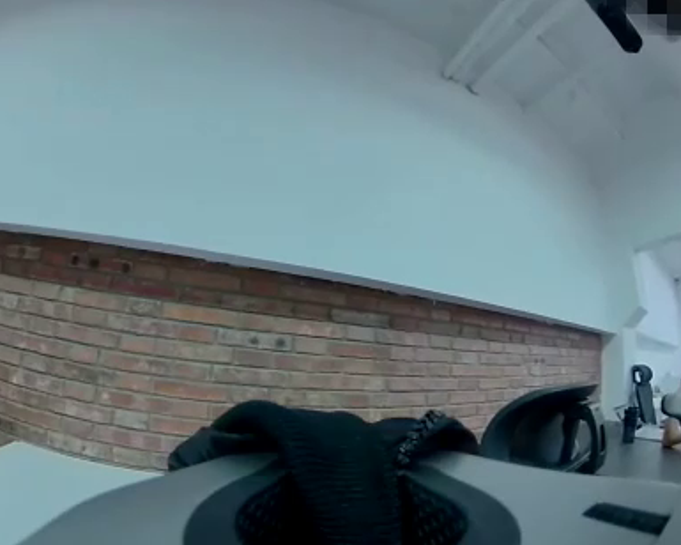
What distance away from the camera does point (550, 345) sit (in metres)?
1.312

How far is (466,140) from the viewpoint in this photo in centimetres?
124.2

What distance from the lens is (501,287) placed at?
3.602ft

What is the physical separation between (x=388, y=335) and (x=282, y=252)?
485mm

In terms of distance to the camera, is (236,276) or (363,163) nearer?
(236,276)

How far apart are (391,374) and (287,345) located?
15.68 inches

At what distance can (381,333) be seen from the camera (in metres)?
0.947

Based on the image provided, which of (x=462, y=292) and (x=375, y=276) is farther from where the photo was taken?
(x=462, y=292)

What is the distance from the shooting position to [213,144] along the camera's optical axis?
0.788m

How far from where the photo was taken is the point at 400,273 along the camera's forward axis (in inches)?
36.18

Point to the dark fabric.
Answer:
(340,535)

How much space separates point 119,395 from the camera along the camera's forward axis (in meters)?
0.605

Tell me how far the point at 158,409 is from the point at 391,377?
0.788 meters

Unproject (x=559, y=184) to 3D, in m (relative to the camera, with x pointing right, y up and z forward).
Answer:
(1.553, 0.664, 1.587)

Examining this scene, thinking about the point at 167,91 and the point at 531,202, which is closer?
the point at 167,91

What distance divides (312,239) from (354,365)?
1.468ft

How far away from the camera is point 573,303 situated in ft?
4.390

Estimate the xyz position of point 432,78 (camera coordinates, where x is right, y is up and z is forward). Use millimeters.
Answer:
(496, 1068, 1282)
